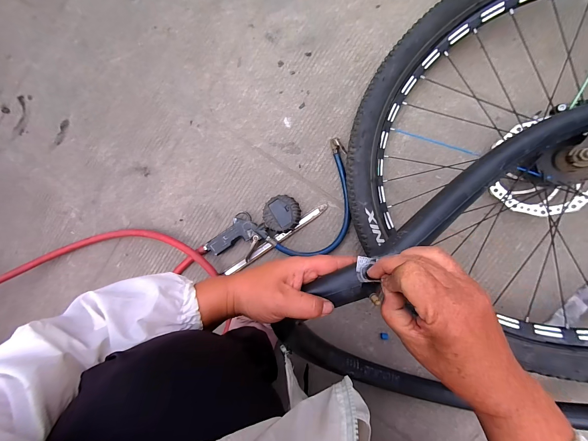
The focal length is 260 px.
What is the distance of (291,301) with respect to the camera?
0.25 metres

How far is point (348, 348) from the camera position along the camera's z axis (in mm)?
498

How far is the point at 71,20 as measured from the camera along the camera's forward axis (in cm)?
56.8

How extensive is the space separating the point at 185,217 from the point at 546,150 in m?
0.61

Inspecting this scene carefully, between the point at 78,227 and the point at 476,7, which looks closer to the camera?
the point at 476,7

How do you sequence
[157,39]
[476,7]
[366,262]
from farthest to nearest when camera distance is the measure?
1. [157,39]
2. [476,7]
3. [366,262]

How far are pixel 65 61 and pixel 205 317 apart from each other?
67.0 centimetres

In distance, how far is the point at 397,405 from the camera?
19.17 inches

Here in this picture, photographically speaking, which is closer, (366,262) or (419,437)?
(366,262)

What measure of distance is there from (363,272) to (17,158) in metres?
0.83

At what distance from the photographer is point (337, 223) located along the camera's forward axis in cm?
49.6

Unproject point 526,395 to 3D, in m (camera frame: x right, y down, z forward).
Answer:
(0.169, 0.127, 0.186)

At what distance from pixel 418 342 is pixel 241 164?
0.44 meters

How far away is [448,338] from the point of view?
0.18 meters

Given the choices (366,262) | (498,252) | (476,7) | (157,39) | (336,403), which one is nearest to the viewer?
(336,403)

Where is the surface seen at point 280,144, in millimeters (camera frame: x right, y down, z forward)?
(-26, -151, 507)

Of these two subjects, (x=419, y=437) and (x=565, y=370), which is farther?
(x=419, y=437)

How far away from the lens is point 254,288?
254 mm

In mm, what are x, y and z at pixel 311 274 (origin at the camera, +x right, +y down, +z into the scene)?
(19, 56, 269)

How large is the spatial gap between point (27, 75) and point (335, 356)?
0.86 m

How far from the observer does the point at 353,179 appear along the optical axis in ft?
1.46

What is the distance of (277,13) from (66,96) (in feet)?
1.62

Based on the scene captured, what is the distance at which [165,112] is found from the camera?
0.54m
